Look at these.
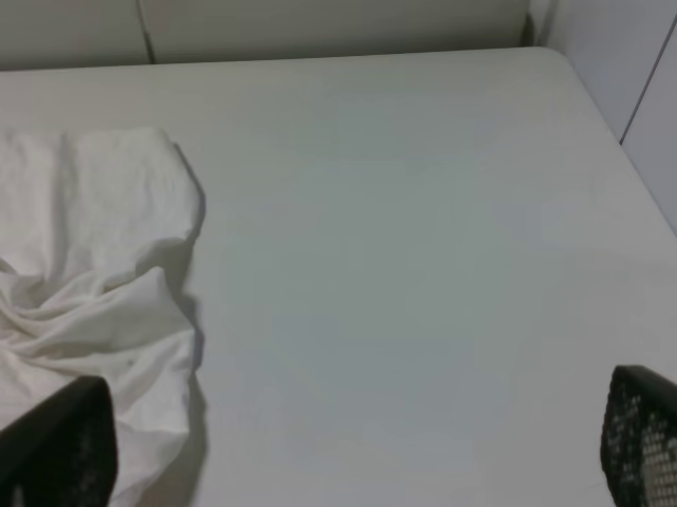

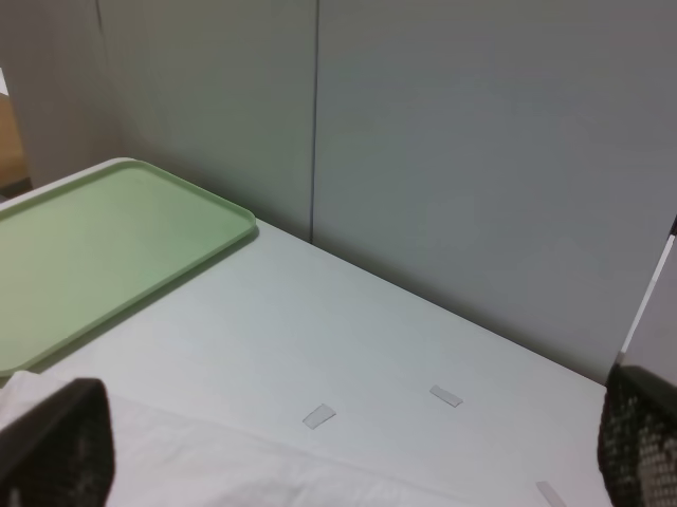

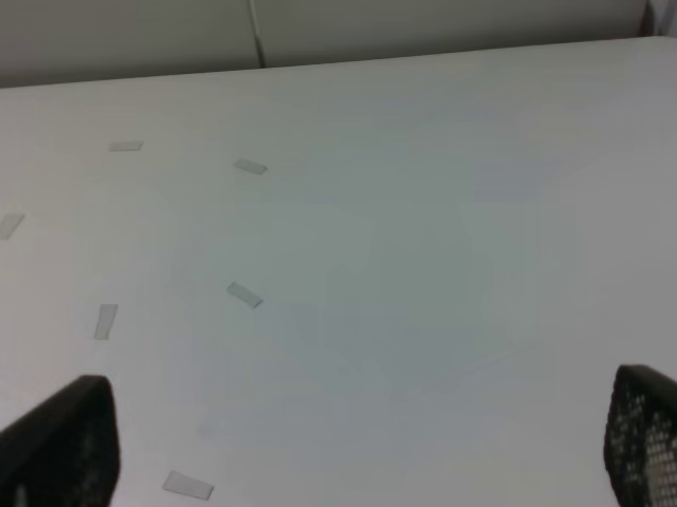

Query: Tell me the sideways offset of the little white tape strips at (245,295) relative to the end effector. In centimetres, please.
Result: Left: 7 cm.
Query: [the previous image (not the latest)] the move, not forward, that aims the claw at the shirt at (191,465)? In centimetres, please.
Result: Left: 12 cm and down: 27 cm.
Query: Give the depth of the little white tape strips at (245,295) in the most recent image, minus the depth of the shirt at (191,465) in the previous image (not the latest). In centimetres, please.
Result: -7 cm.
